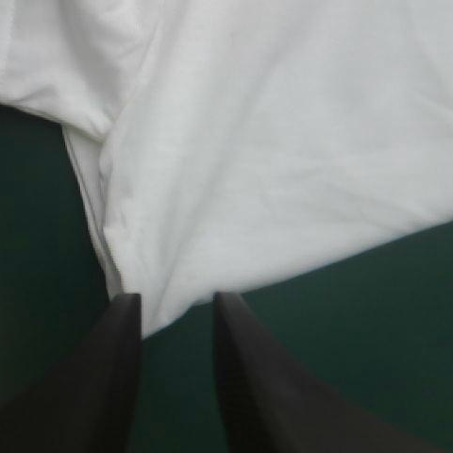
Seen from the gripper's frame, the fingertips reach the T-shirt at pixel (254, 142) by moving 31 millimetres to the right, 28 millimetres up and 84 millimetres forward.
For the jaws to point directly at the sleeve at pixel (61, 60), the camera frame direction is up.
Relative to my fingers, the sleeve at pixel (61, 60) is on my left.
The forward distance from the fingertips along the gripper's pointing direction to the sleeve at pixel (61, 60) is 72 millimetres.
